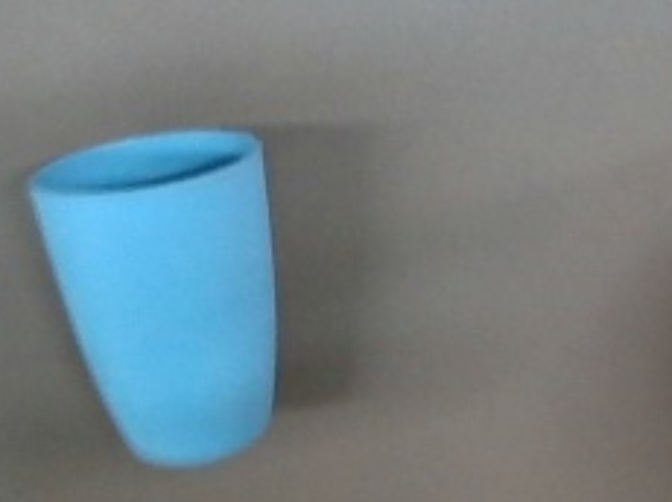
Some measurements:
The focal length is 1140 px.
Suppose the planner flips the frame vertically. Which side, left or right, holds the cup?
Left

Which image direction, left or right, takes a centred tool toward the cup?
Left

